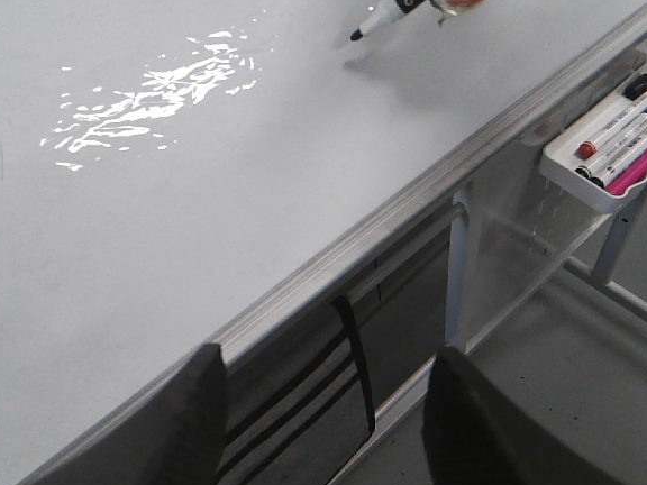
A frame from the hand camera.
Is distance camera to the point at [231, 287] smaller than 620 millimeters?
yes
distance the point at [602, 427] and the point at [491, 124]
897 millimeters
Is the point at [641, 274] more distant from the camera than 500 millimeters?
yes
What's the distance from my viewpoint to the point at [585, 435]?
1037 millimeters
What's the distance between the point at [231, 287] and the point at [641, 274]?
1178 millimeters
